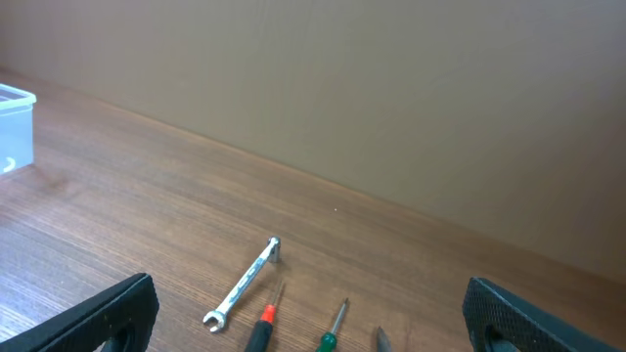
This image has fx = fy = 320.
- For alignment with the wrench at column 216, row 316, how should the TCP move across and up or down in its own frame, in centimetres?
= left by 9, down by 17
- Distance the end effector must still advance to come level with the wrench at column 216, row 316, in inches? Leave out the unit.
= 5
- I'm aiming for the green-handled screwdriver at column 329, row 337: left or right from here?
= right
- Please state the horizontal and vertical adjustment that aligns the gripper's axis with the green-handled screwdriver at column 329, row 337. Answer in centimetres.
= right by 2, down by 19
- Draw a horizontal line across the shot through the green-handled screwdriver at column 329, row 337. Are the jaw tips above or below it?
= above
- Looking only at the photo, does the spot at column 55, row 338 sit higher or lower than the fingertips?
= lower
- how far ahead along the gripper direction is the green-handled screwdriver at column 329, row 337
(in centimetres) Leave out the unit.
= 13
